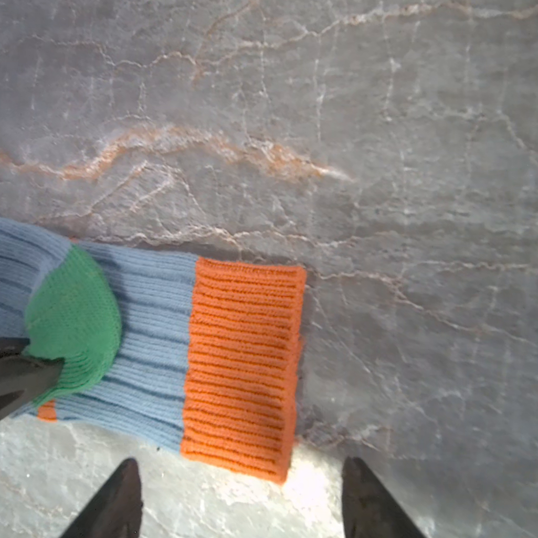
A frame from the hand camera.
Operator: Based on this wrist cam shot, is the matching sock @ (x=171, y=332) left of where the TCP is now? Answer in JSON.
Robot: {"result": true}
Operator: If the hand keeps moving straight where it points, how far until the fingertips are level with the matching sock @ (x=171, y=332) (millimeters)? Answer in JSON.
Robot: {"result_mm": 53}
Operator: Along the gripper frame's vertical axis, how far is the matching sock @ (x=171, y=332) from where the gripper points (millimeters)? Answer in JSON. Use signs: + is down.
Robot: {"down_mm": -9}
